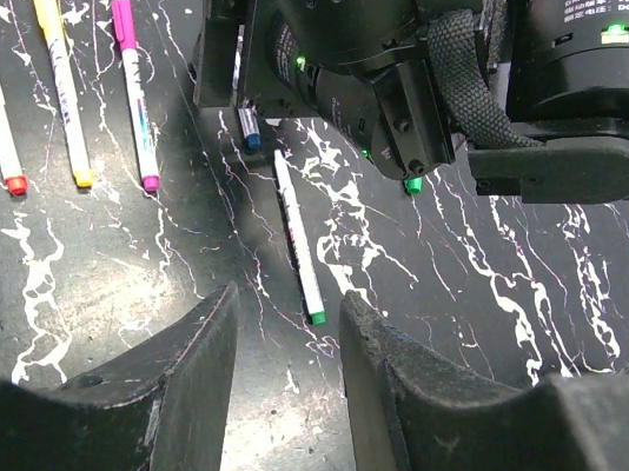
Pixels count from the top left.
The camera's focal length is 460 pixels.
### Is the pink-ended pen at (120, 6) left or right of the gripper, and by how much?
4.6 in to the left.

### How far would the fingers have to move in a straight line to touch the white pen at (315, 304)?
6.5 in.

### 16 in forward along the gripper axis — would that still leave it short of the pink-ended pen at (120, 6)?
No.

